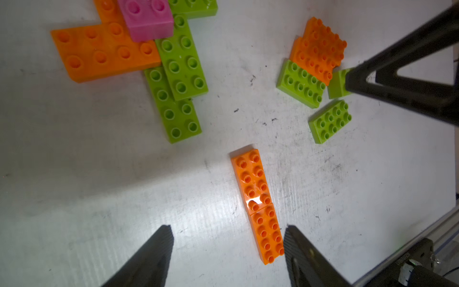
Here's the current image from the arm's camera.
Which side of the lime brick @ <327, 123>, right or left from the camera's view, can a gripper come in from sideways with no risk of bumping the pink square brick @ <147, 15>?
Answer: Right
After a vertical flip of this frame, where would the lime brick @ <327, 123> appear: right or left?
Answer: Right
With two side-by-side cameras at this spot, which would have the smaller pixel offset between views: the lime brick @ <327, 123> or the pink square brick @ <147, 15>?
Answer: The lime brick
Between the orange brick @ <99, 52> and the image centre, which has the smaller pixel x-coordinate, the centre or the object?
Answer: The object
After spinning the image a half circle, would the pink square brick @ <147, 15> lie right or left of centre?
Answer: Right
